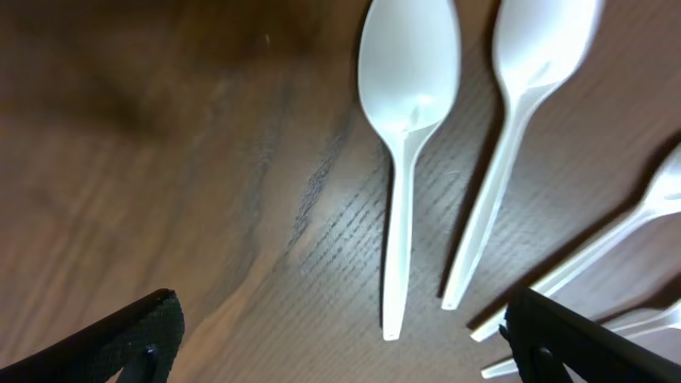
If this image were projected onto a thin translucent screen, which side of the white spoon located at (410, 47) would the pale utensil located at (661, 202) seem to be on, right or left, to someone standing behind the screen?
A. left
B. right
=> A.
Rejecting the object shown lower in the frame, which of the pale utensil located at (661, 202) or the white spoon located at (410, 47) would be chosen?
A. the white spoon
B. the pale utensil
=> A.
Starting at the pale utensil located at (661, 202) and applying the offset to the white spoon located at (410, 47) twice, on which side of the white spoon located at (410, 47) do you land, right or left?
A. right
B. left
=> B.
